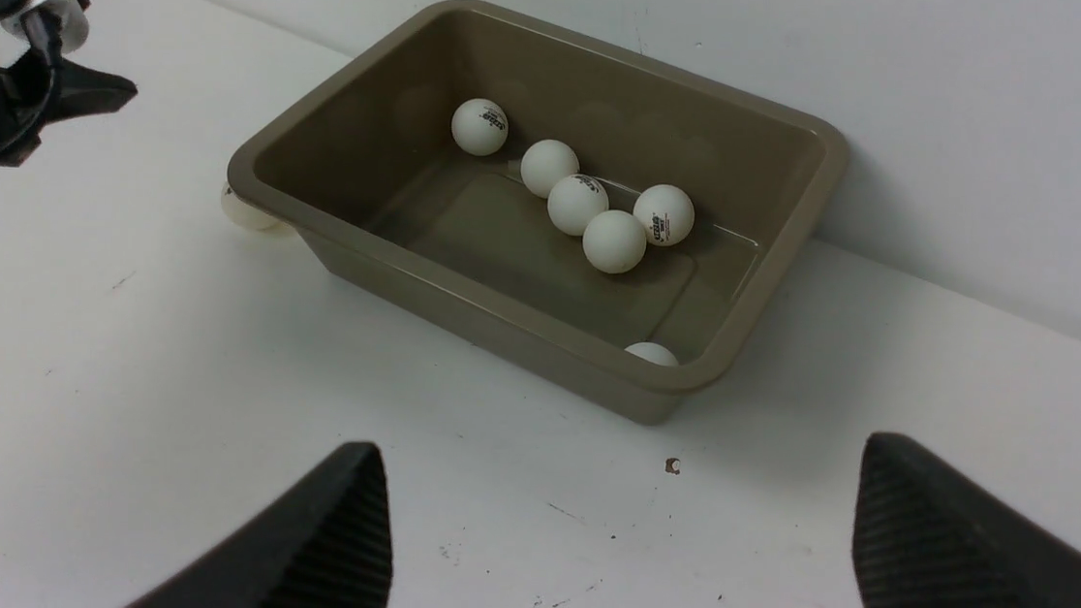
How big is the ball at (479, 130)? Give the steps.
Real size ≈ 3.9 cm
Opposite edges: (479, 99), (479, 155)
Size in pixels = 155 - 99 = 56 px
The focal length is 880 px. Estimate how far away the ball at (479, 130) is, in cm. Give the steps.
Depth = focal length * real size / size in pixels = 880 * 3.9 / 56 = 61.3 cm
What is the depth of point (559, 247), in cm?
58.4
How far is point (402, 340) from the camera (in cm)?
53.6
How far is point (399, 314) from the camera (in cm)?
54.9
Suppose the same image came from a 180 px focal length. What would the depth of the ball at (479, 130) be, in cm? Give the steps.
Depth = focal length * real size / size in pixels = 180 * 3.9 / 56 = 12.5 cm
